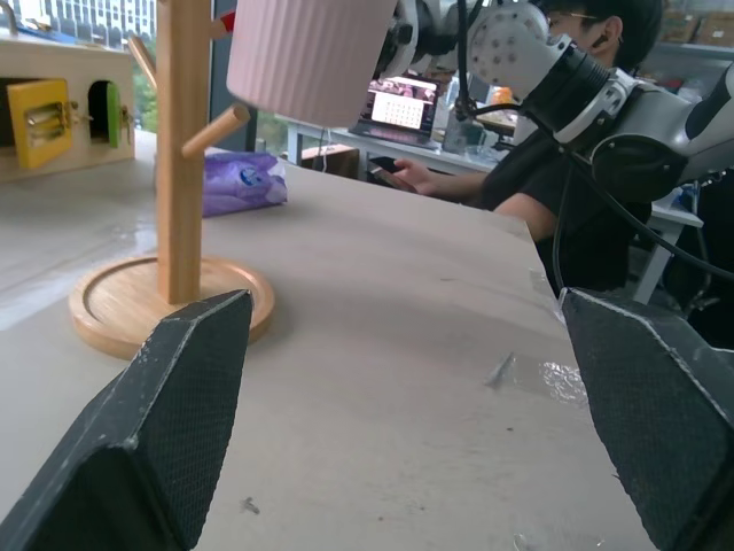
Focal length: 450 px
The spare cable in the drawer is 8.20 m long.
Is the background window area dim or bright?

Bright, with daylight outside

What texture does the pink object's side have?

Fine vertical ridges

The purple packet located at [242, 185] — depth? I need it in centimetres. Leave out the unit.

47.3

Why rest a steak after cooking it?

Resting lets the juices settle so less runs out when the steak is cut.

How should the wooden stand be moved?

Grip its upright post firmly and keep it level so the round base doesn't tip.

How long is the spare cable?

The spare cable is 8.20 m long.

